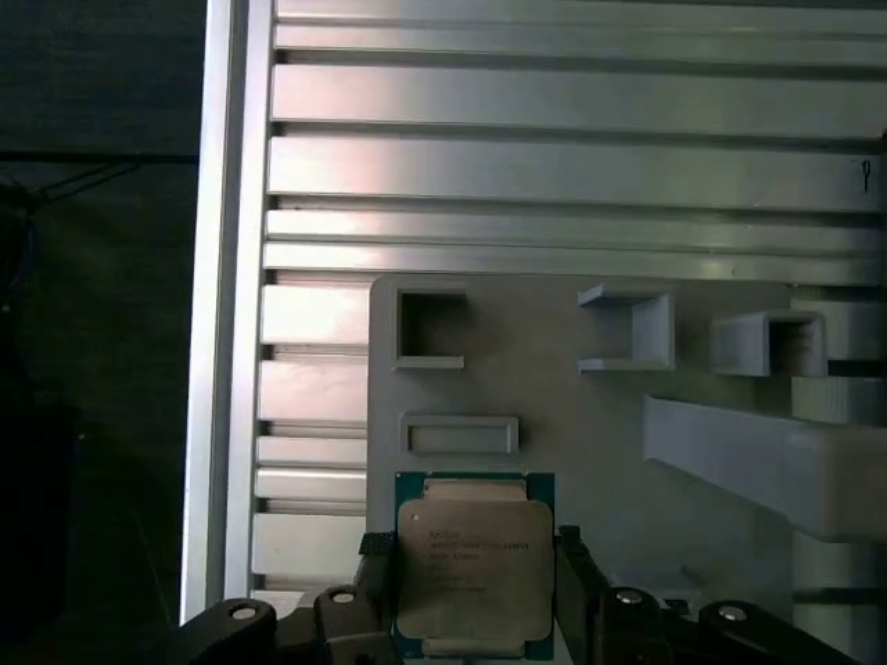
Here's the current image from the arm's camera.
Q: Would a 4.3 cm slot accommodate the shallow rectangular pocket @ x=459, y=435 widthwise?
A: yes
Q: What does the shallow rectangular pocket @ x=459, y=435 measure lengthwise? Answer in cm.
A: 5.8
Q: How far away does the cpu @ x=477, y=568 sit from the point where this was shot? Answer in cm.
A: 14.9
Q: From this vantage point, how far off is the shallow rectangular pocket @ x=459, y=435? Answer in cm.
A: 27.0
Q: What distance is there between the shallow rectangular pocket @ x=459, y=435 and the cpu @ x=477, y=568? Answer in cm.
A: 12.1
